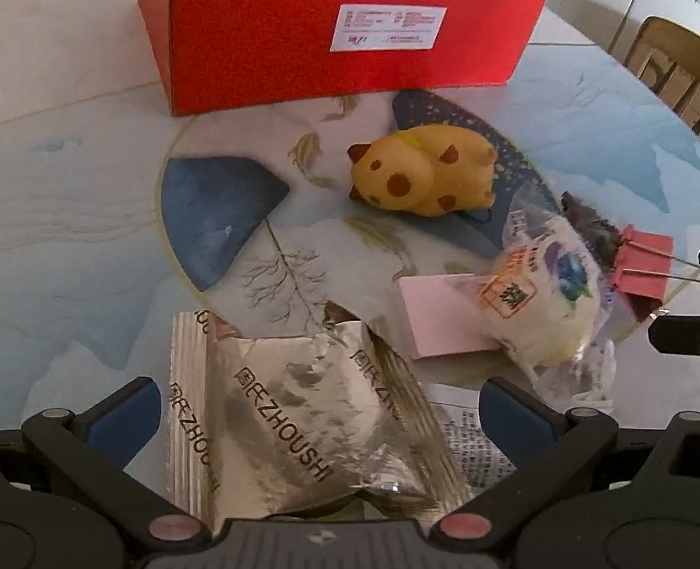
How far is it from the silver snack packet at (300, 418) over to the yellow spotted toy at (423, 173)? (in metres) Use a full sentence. The distance separating the silver snack packet at (300, 418) and the yellow spotted toy at (423, 173) is roughly 0.142 m.
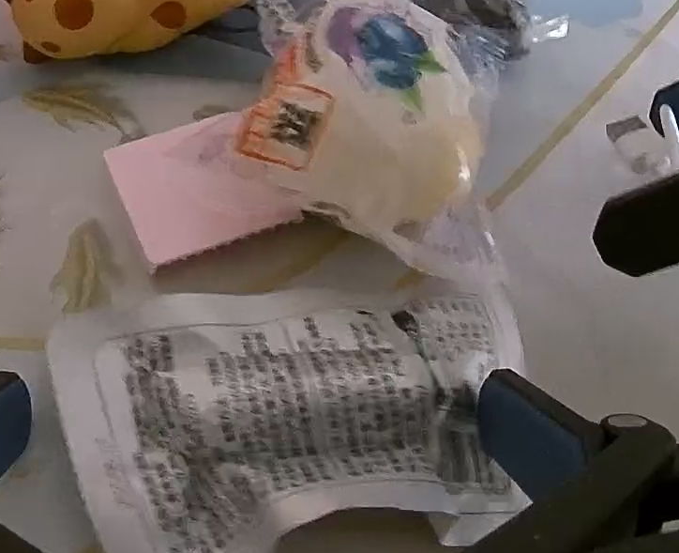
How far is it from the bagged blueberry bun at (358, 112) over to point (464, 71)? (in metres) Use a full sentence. The distance separating the bagged blueberry bun at (358, 112) and point (464, 71) is roughly 0.045 m.
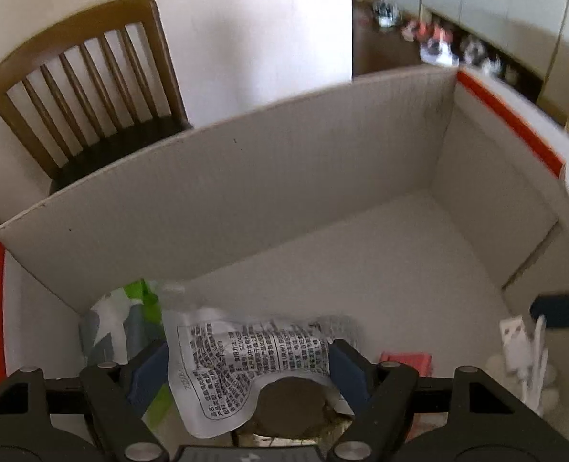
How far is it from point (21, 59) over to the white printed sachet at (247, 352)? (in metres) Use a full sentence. The distance separating point (21, 59) and the white printed sachet at (247, 352) is roughly 0.873 m.
